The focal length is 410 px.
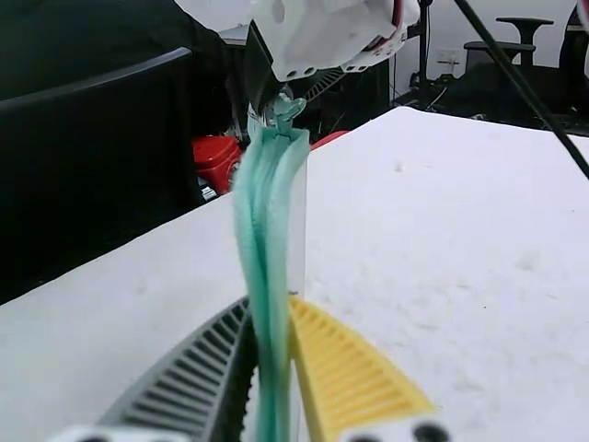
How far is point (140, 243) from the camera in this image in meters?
0.51

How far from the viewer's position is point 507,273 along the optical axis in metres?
0.36

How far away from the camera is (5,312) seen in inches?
17.55

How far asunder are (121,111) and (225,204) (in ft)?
0.79

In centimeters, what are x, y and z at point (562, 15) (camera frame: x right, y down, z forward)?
(128.5, -100.1, 198.1)

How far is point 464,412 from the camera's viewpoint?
269mm

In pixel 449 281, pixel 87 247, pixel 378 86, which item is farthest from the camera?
pixel 378 86

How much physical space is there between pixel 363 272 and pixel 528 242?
0.16 meters

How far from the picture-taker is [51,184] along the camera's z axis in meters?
0.61

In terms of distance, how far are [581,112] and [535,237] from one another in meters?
1.62

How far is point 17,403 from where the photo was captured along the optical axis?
1.134 ft

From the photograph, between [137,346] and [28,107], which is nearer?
[137,346]

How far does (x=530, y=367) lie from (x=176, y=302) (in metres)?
0.31

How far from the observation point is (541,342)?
0.990ft

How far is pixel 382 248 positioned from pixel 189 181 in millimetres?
487

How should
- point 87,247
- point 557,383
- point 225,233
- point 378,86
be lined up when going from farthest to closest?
point 378,86 > point 87,247 > point 225,233 > point 557,383

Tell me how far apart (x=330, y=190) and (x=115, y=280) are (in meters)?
0.28

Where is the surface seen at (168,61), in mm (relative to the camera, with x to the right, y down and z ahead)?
(-199, -258, 662)

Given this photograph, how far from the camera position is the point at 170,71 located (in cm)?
66.4

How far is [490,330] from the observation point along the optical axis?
0.32m

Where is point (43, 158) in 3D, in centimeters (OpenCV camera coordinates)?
(-35.5, -9.2, 59.1)

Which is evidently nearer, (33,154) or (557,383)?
(557,383)

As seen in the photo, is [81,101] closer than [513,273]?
No
